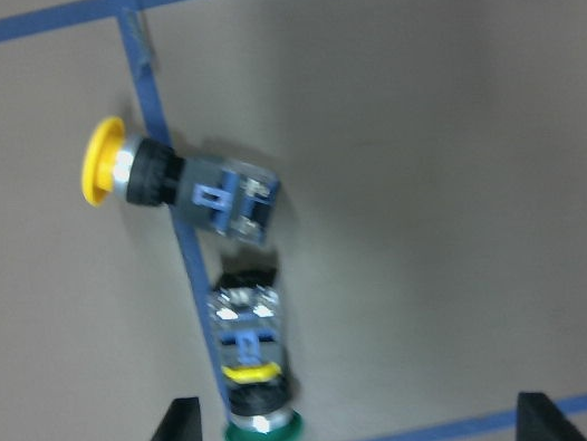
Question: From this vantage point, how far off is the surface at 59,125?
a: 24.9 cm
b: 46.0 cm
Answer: a

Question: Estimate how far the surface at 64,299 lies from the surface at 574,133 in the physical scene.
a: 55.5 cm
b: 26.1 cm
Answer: b

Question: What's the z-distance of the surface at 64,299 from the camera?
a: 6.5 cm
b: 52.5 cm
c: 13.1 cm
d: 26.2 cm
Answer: d

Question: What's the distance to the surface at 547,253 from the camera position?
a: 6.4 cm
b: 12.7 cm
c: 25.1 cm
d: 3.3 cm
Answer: c

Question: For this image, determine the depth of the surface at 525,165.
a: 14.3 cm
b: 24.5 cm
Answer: b

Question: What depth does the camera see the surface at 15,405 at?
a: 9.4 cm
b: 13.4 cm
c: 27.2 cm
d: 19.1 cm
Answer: c

